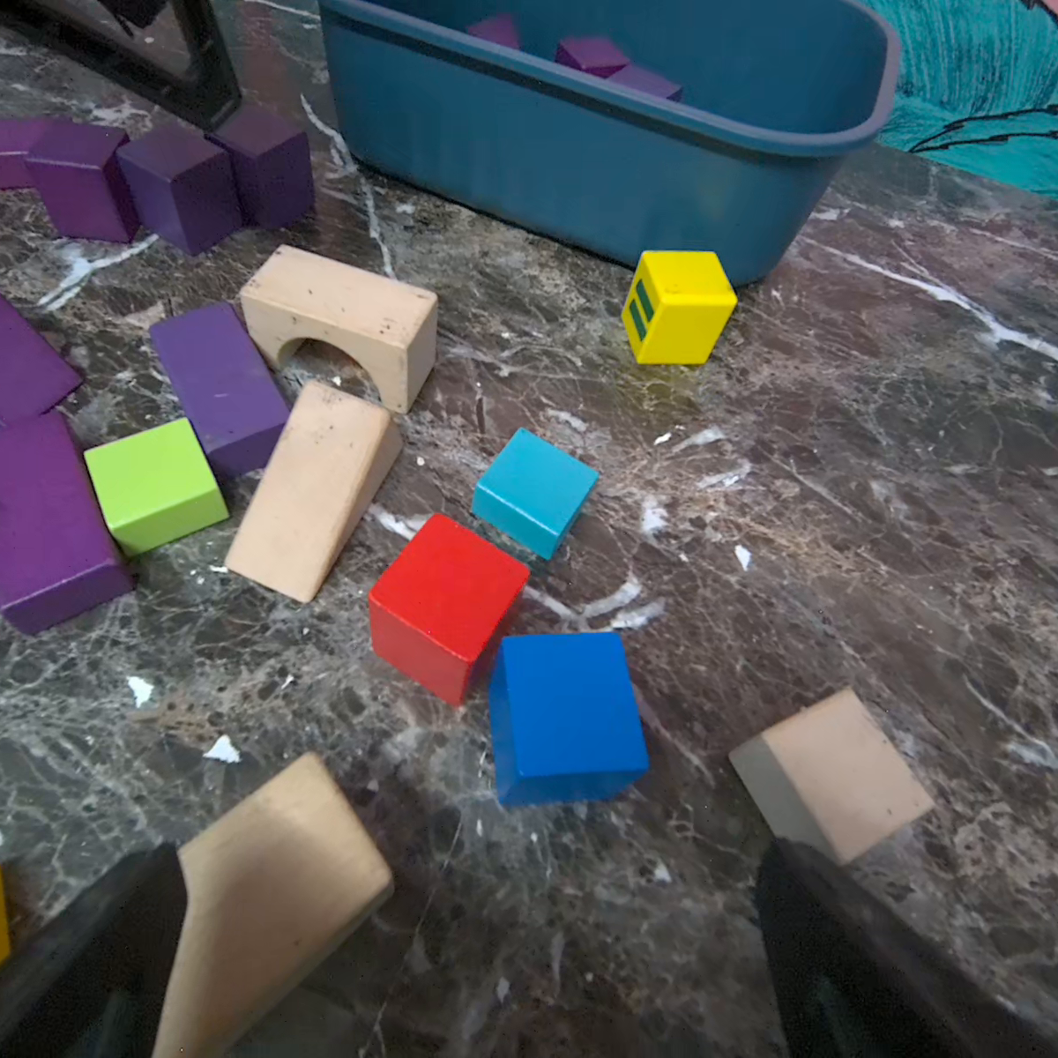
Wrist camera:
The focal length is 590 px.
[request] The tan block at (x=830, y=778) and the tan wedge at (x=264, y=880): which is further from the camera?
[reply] The tan block
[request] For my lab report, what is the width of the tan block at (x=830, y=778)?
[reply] 0.034 m
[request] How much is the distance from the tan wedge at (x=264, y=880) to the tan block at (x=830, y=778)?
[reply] 0.127 m
